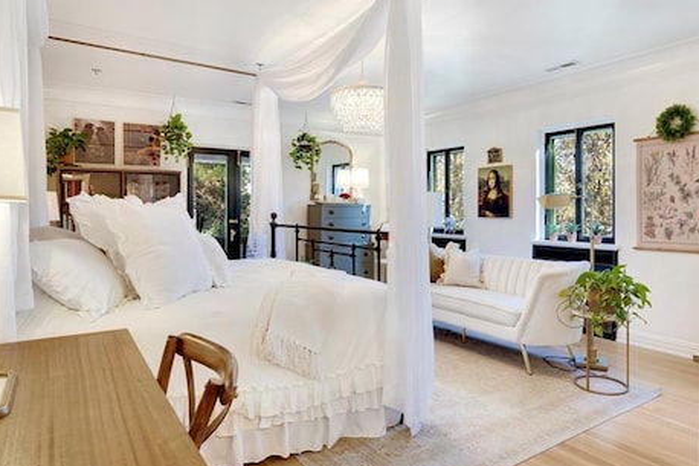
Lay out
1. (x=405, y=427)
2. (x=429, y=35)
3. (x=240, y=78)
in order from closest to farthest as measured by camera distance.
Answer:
(x=405, y=427) < (x=429, y=35) < (x=240, y=78)

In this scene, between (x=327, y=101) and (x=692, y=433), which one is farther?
(x=327, y=101)

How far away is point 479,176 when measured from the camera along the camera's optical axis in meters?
5.92

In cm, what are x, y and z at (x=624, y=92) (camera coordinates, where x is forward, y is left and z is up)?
(428, -272, 139)

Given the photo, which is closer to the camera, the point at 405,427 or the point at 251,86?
the point at 405,427

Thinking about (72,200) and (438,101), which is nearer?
(72,200)

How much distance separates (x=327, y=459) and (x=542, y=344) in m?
1.97

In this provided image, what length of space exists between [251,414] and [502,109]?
468cm

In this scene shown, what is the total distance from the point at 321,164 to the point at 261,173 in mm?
3010

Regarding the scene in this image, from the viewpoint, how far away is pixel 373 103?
3654mm

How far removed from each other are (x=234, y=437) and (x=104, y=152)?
14.7ft

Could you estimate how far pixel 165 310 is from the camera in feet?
7.94

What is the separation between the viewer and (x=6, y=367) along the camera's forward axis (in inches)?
51.9

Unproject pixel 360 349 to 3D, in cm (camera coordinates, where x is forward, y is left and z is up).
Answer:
(256, -7, -63)

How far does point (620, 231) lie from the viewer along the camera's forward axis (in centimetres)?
442

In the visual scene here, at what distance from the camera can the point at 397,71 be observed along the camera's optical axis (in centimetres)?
247

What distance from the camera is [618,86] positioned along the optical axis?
4.31 metres

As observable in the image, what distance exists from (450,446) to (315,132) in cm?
531

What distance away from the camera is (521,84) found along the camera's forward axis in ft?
16.6

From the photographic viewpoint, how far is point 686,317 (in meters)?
3.91

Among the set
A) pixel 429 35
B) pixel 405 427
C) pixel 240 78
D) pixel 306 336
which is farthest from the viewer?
pixel 240 78

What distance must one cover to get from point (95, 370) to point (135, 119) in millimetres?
5193

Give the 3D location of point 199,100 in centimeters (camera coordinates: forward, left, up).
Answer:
(589, 189, 170)
